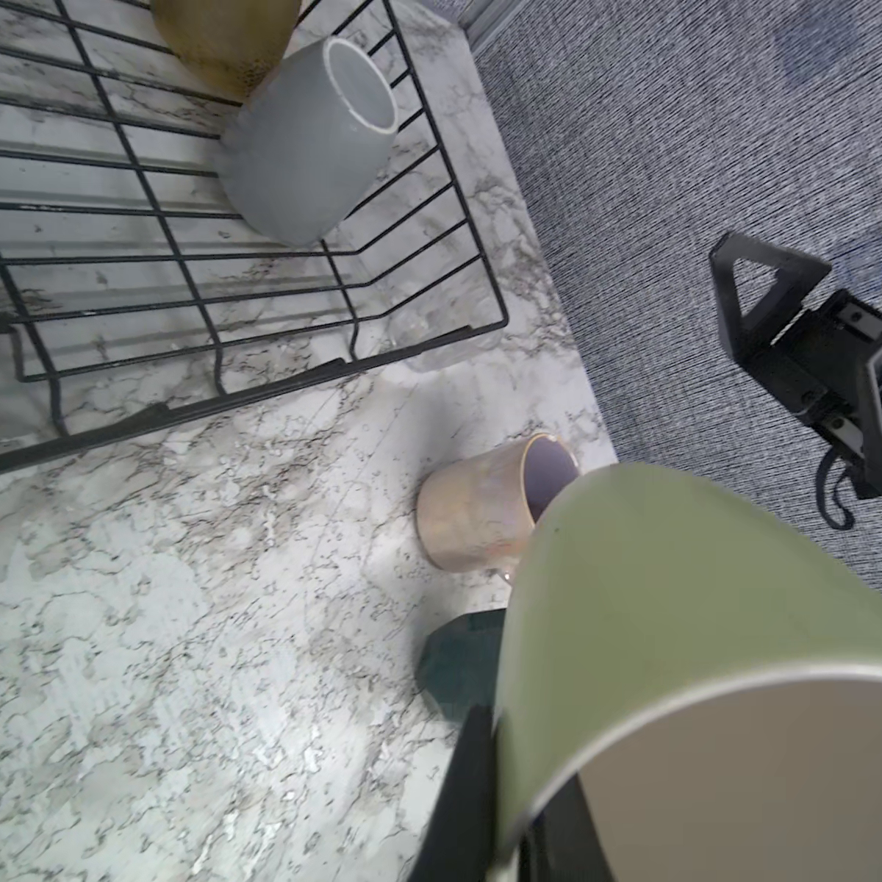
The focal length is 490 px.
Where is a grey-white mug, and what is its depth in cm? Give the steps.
Location: (306, 142)
Opposite edges: (248, 223), (371, 60)
Size in pixels = √((371 - 248)² + (223 - 60)²) = 204 px
Actual size ≈ 12.1 cm
Depth = focal length · actual size / size in pixels = 490 · 12.1 / 204 = 29.1 cm
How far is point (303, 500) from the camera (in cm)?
33.3
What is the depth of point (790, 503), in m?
0.673
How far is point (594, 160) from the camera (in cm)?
68.7
